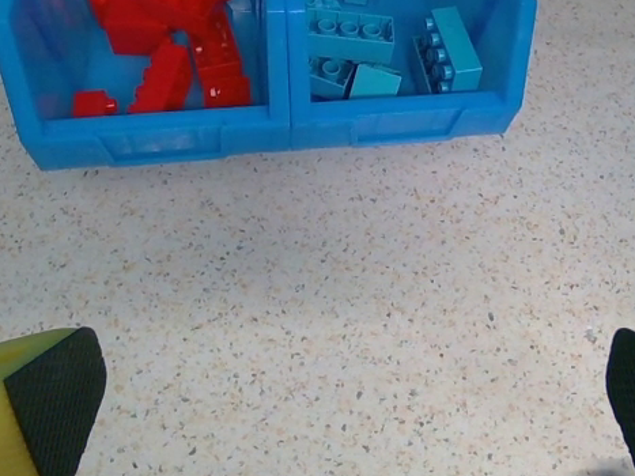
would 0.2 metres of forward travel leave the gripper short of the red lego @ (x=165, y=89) Yes.
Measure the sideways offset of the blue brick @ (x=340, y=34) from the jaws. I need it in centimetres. 1.2 centimetres left.
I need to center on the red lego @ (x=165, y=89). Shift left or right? Left.
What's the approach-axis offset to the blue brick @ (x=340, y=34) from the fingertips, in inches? 12.1 inches.
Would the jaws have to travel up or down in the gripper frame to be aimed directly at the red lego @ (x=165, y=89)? Down.
